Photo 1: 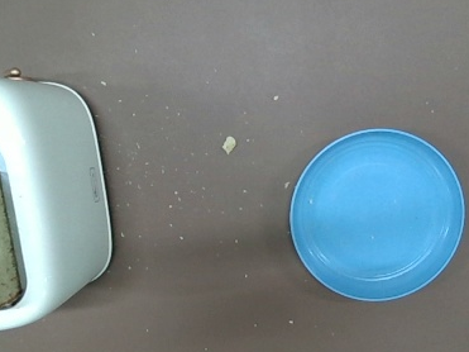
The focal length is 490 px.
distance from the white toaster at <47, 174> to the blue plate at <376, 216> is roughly 35.0 cm
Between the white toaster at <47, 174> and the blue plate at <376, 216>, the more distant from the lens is the blue plate.
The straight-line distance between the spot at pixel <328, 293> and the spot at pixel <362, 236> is 8.2 cm.
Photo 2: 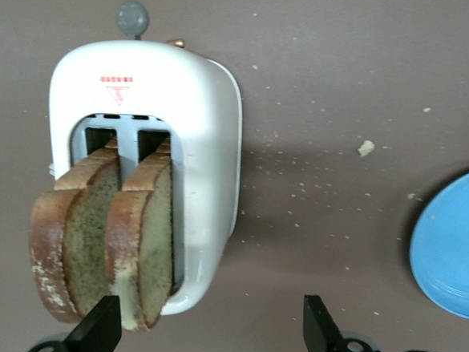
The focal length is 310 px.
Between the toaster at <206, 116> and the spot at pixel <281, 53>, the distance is 17.4 cm.
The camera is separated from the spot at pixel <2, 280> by 47.4 cm.
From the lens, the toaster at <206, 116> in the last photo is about 22.2 cm away.
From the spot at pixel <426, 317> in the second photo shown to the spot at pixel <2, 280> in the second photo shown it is 62.1 cm.
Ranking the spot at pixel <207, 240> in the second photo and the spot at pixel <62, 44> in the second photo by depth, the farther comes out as the spot at pixel <62, 44> in the second photo.
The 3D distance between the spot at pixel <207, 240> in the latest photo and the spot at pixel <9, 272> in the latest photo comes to 40.6 cm.
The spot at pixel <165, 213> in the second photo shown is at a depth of 22.0 cm.
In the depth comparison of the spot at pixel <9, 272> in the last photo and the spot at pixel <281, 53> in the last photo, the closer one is the spot at pixel <281, 53> in the last photo.
